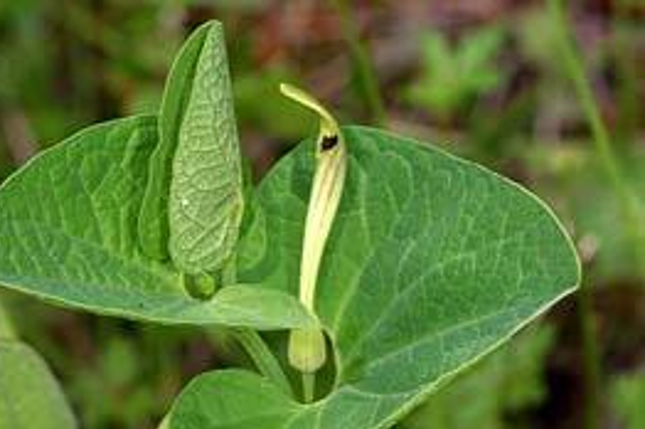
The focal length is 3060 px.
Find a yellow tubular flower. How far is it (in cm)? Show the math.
Pixel: (316, 225)
Edges: (306, 373), (323, 107)
Size in the image = √((323 − 306)² + (373 − 107)²) = 267 px
True size ≈ 3.0 cm
Depth = focal length × true size / size in the image = 3060 × 3.0 / 267 = 34.4 cm
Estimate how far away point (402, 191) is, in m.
0.351
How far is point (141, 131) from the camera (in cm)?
34.4
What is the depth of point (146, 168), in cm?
34.5
